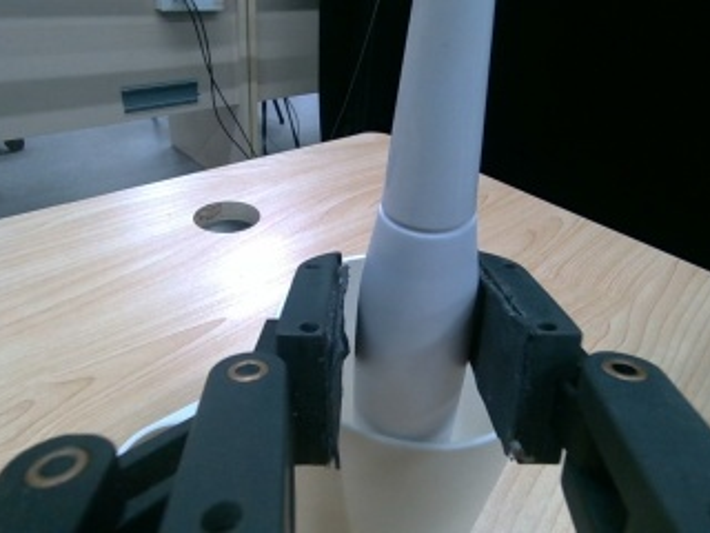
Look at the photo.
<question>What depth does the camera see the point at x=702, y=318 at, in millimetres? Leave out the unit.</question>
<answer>309</answer>
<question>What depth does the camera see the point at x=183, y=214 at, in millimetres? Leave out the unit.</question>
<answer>364</answer>
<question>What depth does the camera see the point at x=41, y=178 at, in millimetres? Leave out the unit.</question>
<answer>1587</answer>
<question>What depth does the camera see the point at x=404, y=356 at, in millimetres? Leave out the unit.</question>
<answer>88</answer>
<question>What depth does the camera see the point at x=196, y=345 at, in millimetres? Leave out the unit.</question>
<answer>254</answer>
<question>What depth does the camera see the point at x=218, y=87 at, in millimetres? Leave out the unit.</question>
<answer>1376</answer>
